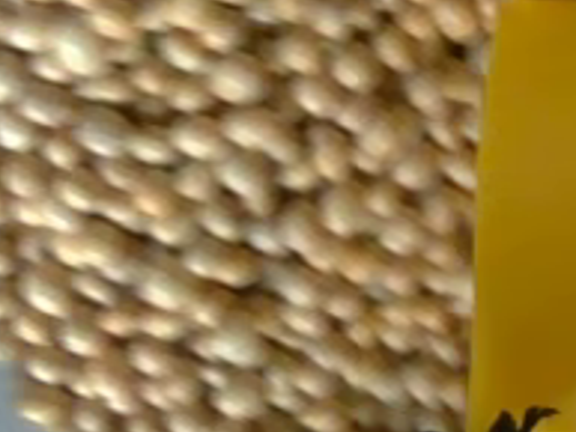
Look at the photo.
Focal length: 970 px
Tell me which of point (392, 397) and point (452, 28) sits nearer to the lens. Looks like point (452, 28).
Estimate the distance between the camera and point (61, 144). Its depth is about 5.5 in.
Quick one: depth of point (204, 263)? Roughly 5.7 in from the viewpoint.
From this vantage point, how far off is point (288, 332)? Its depth is about 5.8 in.
